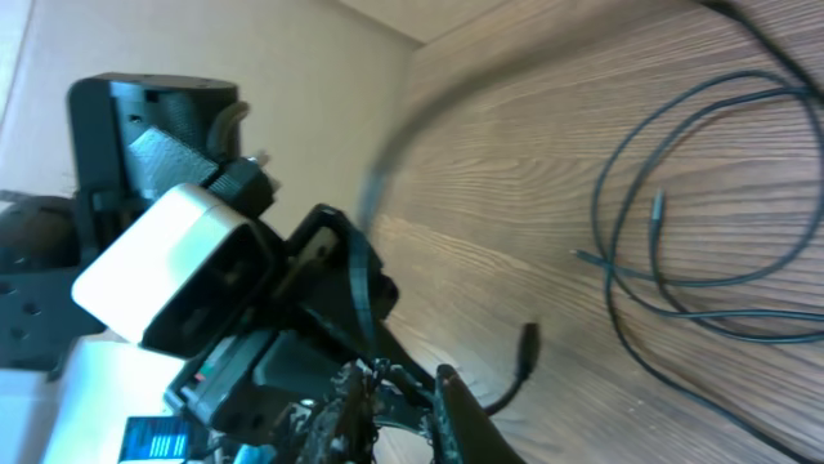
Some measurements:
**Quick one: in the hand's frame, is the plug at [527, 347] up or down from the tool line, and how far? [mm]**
Down: 239 millimetres.

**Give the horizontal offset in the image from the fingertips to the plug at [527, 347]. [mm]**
Right: 130 millimetres.

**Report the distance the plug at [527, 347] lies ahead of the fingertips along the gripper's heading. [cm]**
29.6 centimetres.

